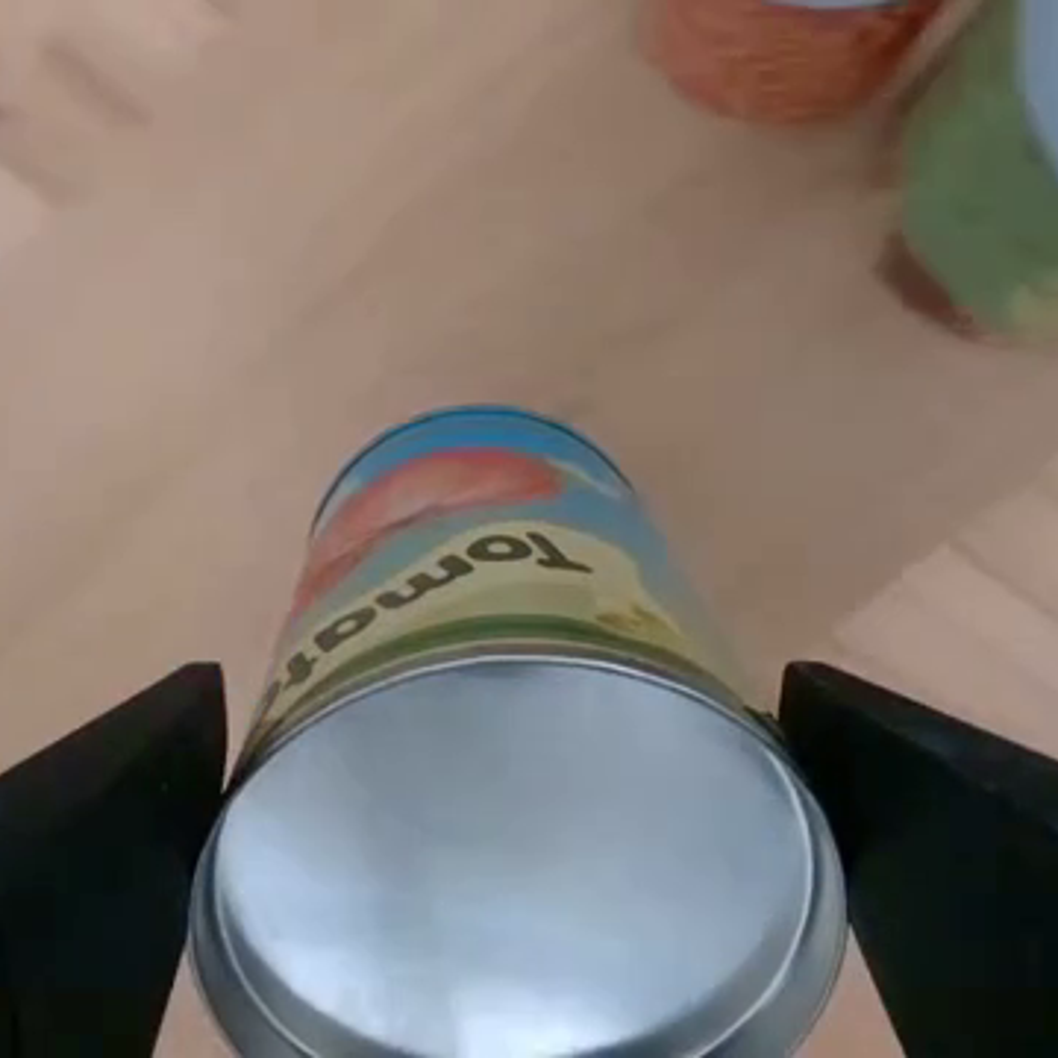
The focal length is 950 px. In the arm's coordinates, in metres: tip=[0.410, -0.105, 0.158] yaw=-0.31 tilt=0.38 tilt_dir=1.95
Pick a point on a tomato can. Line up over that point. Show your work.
Tomato can: pixel (506, 768)
Spot straight below the gripper: (518, 693)
Gap right in the picture ≈ 0.003 m
Gap up in the picture ≈ -0.001 m
Picture right, in the arm's axes = (cos(yaw), sin(yaw)) = (cos(-0.31), sin(-0.31)) = (0.952, -0.305)
Picture up, in the arm's axes = (-sin(yaw), cos(yaw)) = (0.305, 0.952)
Move = gap right * picture right + gap up * picture up = 0.003 * (0.952, -0.305) + (-0.001) * (0.305, 0.952) = (0.003, -0.002) m
Goal = tip + move = (0.410, -0.105) + (0.003, -0.002) = (0.413, -0.107) m
Length of the move = sqrt(0.003^2 + (-0.002)^2) = 0.004 m
Lined up already (within 0.02 m)? 0.004 < 0.02, so yes
